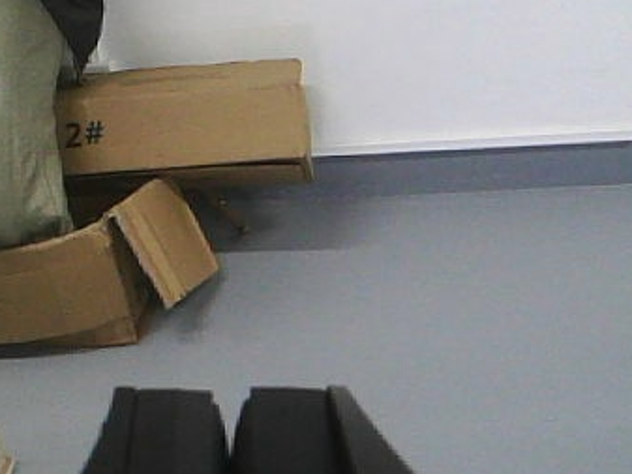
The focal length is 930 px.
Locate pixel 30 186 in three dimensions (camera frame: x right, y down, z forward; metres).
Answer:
(-0.485, -0.086, 1.545)

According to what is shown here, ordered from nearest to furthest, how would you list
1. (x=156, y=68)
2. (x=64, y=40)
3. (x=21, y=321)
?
(x=21, y=321) < (x=64, y=40) < (x=156, y=68)

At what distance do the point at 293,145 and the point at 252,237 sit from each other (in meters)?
0.359

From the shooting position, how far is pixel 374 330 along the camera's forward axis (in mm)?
1714

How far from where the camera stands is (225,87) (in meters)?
1.799

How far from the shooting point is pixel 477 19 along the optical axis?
6.402 feet

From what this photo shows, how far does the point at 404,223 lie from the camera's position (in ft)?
6.721

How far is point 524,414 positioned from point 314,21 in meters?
0.930

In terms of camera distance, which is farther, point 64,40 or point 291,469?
point 64,40

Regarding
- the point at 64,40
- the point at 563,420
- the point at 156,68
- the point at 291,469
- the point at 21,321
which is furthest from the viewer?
the point at 156,68

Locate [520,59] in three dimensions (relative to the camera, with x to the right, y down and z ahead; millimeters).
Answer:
(426, -375, 1994)

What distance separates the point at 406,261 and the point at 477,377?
38.8cm

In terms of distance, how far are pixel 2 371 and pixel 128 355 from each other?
23.2 centimetres

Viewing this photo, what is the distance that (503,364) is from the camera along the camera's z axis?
63.21 inches

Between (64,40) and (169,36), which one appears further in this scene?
(169,36)

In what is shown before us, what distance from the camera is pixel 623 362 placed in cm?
159.3

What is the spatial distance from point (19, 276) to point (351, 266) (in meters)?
0.674

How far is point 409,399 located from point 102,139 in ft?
2.521

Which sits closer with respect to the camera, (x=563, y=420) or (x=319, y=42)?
(x=563, y=420)

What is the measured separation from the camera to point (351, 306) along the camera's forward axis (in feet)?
5.853

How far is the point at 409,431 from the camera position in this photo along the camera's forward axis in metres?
1.471

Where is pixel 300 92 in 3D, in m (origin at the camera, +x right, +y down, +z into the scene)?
(-0.029, -0.279, 1.786)

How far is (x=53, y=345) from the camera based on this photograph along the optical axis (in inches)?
67.70
